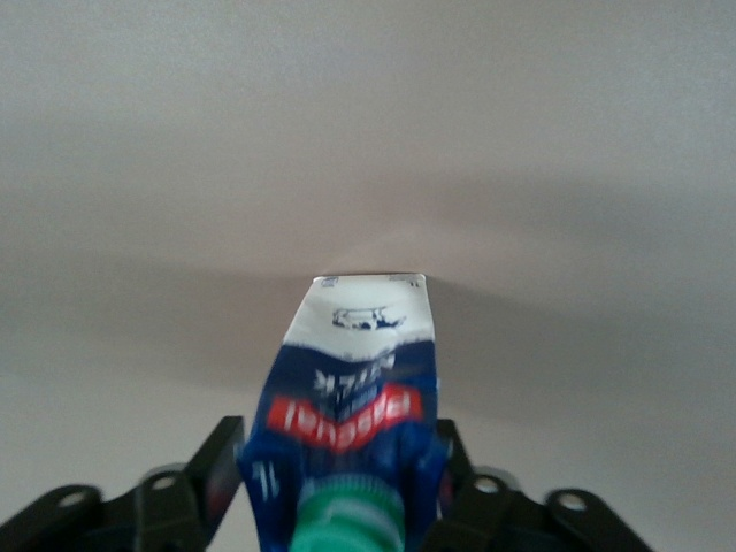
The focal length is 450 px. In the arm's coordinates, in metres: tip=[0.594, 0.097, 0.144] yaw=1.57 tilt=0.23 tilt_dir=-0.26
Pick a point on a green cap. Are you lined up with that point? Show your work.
Green cap: at (351, 518)
Going straight down, the gripper lands at: (341, 439)
Gap right in the picture ≈ 0.007 m
Gap up in the picture ≈ 0.002 m
Picture right, in the arm's axes = (cos(yaw), sin(yaw)) = (cos(1.57), sin(1.57)) = (0.001, 1.000)
Picture up, in the arm's axes = (-sin(yaw), cos(yaw)) = (-1.000, 0.001)
Move = gap right * picture right + gap up * picture up = 0.007 * (0.001, 1.000) + 0.002 * (-1.000, 0.001) = (-0.002, 0.007) m
Target = tip + move = (0.594, 0.097) + (-0.002, 0.007) = (0.592, 0.104) m
Length of the move = sqrt((-0.002)^2 + 0.007^2) = 0.007 m
Lined up (within 0.02 m)? 0.007 < 0.02, so yes
